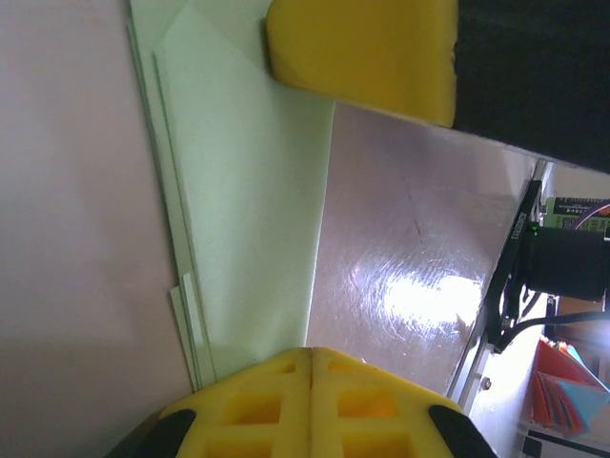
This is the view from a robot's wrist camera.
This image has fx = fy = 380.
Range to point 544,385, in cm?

Somewhere near 61.7 centimetres.

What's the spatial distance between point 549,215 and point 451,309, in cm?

The distance is about 38.6 centimetres.

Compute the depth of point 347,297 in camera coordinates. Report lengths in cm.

Estimated at 11.8 centimetres.

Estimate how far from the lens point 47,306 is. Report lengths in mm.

Depth: 53 millimetres.

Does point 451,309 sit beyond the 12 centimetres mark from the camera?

Yes

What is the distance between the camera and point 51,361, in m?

0.054 metres from the camera.

